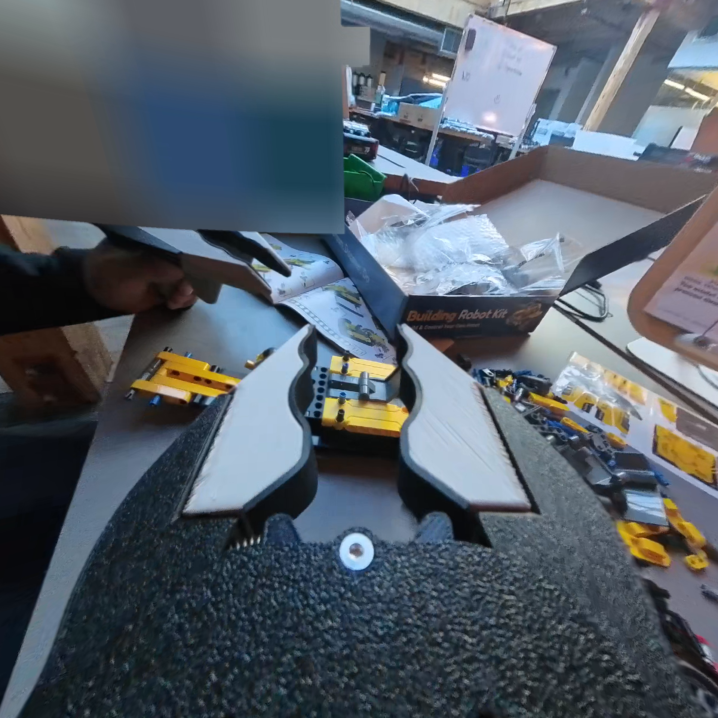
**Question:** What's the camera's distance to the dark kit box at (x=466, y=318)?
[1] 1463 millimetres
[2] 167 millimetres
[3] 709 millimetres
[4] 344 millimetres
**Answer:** 4

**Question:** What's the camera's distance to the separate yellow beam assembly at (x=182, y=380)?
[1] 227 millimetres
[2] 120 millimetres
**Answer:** 1

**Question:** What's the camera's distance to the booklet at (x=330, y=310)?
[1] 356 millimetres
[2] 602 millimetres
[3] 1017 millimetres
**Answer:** 1

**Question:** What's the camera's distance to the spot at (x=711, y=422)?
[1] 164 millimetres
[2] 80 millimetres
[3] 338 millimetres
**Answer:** 3

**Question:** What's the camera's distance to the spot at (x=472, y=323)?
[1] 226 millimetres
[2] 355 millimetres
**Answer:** 2

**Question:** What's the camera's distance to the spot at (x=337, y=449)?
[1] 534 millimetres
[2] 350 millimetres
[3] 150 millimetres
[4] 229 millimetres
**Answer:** 4

